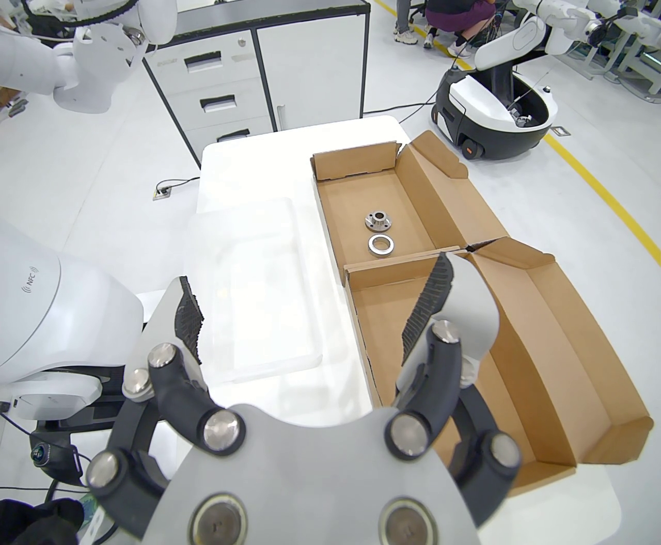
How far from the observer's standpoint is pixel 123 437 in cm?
6.8

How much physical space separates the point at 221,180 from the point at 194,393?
67.5 cm

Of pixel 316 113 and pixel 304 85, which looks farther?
pixel 316 113

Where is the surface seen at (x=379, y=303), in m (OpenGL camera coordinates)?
(0.109, -0.073, -0.444)

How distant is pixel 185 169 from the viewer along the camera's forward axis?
1.75 meters

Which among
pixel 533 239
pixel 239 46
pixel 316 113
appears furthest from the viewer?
pixel 533 239

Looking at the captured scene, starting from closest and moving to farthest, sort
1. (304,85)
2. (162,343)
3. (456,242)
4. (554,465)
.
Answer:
(162,343)
(554,465)
(456,242)
(304,85)

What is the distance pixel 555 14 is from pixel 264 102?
1.21 m

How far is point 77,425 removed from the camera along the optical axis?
17.21 inches

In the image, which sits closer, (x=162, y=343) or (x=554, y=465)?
(x=162, y=343)

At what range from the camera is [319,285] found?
1.557 ft

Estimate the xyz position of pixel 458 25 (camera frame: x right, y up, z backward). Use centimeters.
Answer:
(136.5, 229.4, -220.5)

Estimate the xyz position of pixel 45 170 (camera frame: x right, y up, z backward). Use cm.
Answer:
(-219.9, 75.0, -189.4)

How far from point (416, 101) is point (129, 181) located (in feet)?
7.61

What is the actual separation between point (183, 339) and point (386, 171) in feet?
2.09

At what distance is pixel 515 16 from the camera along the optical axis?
277.2 cm

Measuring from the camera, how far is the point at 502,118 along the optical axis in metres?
1.35

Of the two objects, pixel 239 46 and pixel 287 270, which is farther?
pixel 239 46

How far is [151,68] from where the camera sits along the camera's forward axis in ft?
2.59

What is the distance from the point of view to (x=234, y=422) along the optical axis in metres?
0.06

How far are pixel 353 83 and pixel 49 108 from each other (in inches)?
140.37

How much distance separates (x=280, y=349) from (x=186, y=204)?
4.853ft

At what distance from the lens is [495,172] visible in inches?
61.24
